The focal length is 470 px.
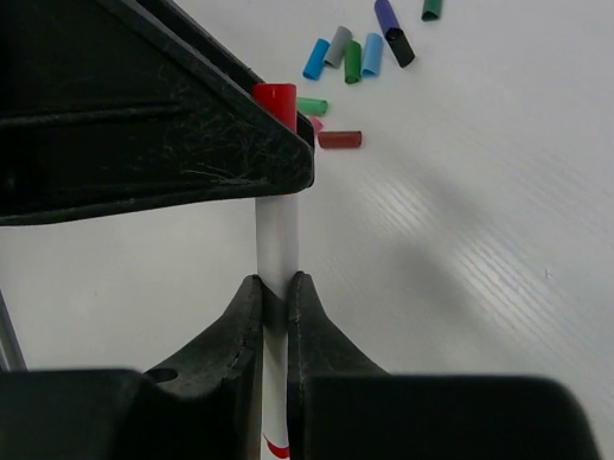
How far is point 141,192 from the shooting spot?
0.384 ft

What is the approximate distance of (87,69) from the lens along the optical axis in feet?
0.347

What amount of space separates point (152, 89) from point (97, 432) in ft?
0.307

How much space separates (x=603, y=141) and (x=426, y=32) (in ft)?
0.454

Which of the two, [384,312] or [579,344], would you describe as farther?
[384,312]

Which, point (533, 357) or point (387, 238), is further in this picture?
point (387, 238)

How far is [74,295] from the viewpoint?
16.74 inches

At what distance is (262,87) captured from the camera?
5.07 inches

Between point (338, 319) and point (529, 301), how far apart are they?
0.112 m

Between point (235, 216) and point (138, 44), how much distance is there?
10.22 inches

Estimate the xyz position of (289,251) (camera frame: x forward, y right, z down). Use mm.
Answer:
(137, -5, 6)

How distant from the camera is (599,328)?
0.237 m

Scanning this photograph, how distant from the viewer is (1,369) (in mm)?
442

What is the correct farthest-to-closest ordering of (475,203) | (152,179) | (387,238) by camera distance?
(387,238)
(475,203)
(152,179)

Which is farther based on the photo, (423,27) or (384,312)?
(423,27)

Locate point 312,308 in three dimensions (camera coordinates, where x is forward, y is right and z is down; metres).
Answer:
(0.112, 0.001, 0.019)

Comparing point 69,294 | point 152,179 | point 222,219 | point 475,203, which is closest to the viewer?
point 152,179

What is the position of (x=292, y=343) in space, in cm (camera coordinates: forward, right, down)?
(9.2, -0.3, 2.2)

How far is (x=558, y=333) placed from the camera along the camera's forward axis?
24.5 centimetres

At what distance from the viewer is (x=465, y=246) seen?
27.8 cm

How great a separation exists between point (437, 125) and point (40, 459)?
30.5 centimetres

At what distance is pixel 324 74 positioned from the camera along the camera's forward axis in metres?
0.359

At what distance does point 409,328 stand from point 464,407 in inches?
10.10
